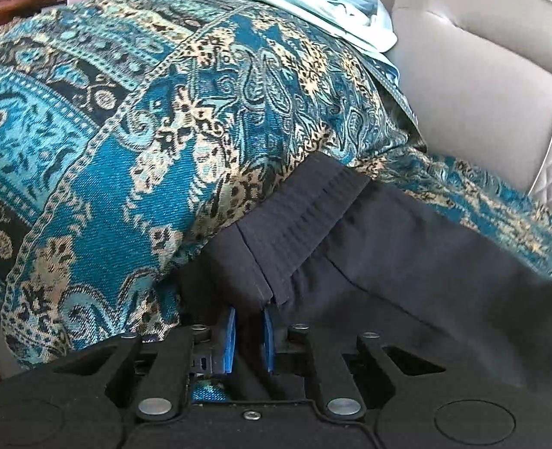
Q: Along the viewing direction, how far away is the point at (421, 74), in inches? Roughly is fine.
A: 19
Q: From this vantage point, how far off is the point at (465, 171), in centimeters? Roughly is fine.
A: 45
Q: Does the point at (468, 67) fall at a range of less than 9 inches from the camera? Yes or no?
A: no
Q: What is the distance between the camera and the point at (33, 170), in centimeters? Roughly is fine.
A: 13
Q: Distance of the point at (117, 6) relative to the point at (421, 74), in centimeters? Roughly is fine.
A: 47
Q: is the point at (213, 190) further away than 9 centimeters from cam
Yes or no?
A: yes
